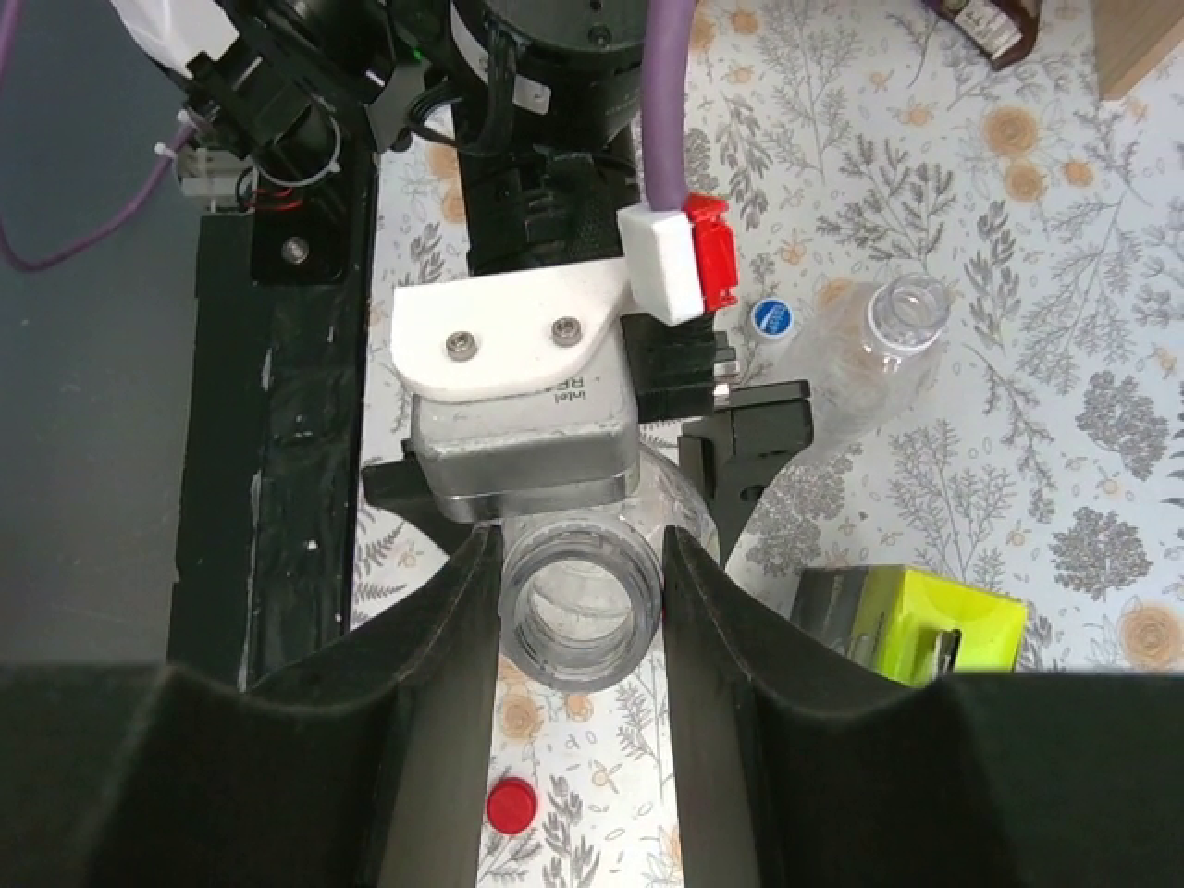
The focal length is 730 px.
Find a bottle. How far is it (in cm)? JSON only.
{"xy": [870, 356], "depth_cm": 31.6}
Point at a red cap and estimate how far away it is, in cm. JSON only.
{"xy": [511, 805], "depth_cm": 45.3}
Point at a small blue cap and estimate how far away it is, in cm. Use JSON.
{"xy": [770, 315], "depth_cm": 49.1}
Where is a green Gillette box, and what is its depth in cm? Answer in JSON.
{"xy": [911, 624], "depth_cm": 29.3}
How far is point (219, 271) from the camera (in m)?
0.530
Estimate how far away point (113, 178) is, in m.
0.546
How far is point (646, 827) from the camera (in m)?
0.456
